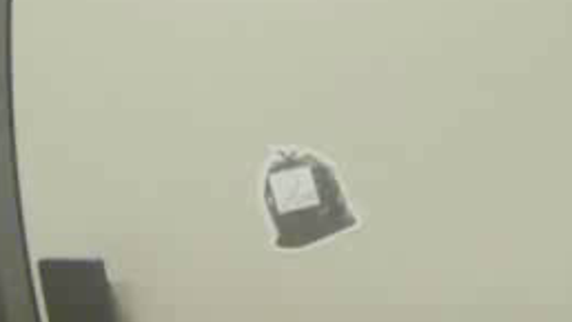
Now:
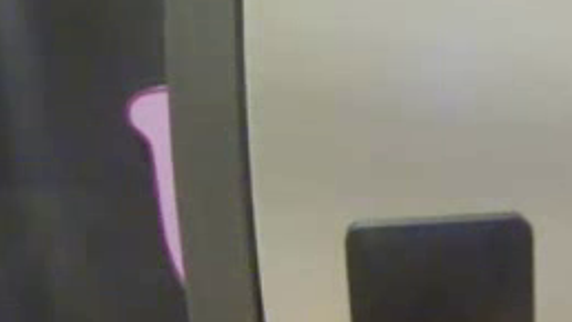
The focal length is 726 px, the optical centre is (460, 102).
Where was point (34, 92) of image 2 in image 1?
out of view
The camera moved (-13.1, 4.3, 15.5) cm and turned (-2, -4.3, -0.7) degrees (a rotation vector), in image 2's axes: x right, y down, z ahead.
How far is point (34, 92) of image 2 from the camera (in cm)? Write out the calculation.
In image 1: out of view, so can't triangulate
Depth ≈ 68.0 cm
